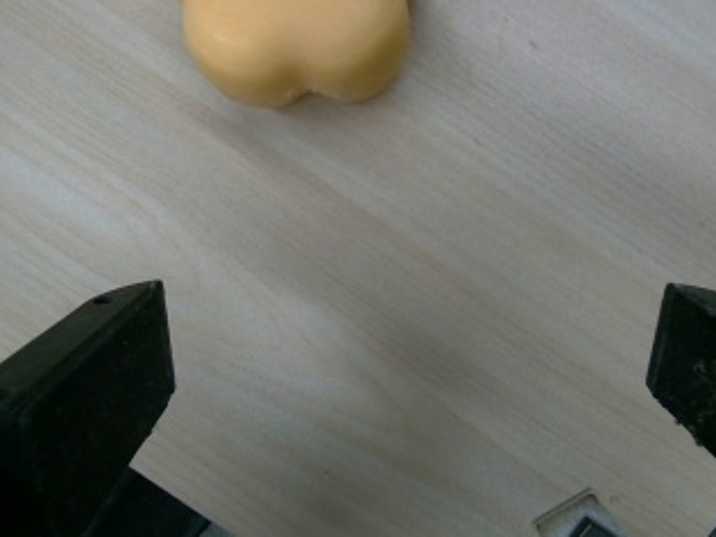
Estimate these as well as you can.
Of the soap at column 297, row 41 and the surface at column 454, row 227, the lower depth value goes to the soap at column 297, row 41.
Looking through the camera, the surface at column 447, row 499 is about 14.9 centimeters away.
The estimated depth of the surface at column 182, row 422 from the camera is 15.3 centimeters.
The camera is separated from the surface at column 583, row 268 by 13.7 centimeters.
